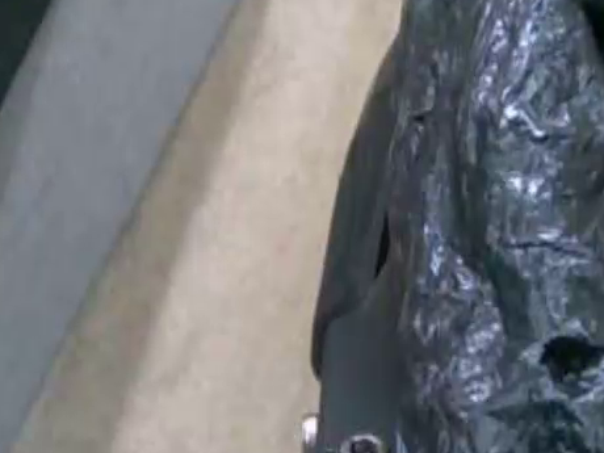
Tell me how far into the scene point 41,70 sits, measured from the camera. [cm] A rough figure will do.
52 cm

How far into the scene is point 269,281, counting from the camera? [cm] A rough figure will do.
57 cm

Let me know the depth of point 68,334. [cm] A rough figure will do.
60 cm

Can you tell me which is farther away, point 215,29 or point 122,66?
Point 215,29

